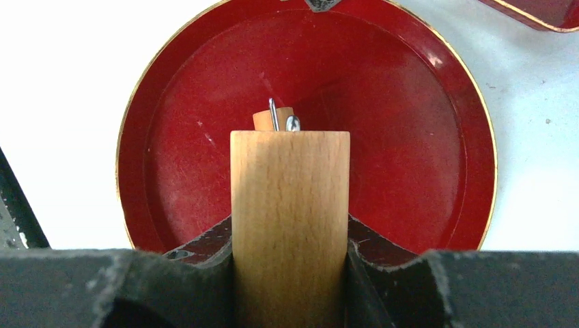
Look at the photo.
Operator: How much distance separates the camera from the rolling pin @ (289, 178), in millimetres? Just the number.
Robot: 74
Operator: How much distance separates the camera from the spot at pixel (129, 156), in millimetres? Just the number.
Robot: 242
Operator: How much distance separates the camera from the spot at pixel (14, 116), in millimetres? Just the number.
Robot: 260
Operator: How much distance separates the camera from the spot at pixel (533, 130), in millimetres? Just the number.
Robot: 249
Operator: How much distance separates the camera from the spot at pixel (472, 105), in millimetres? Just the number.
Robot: 229
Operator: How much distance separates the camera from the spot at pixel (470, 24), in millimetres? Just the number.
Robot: 241
